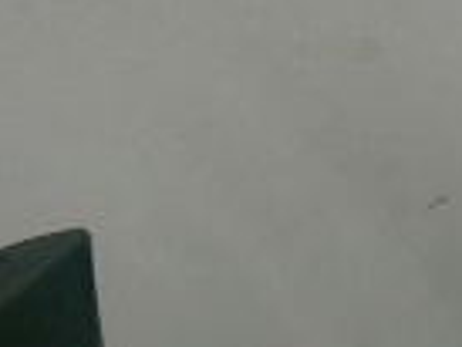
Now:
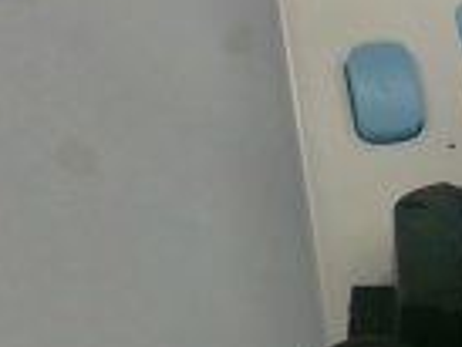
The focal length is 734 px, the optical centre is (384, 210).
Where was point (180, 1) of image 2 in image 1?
out of view
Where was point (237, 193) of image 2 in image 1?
out of view
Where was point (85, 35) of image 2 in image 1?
out of view
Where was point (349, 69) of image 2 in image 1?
out of view
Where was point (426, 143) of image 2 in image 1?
out of view
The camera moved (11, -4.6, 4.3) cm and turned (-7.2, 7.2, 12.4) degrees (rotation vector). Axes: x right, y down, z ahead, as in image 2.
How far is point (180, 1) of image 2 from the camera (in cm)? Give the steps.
Match in image 1: out of view, so can't triangulate
Estimated depth ≈ 16.6 cm
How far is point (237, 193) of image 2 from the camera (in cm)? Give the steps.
Match in image 1: out of view, so can't triangulate
Estimated depth ≈ 14.9 cm
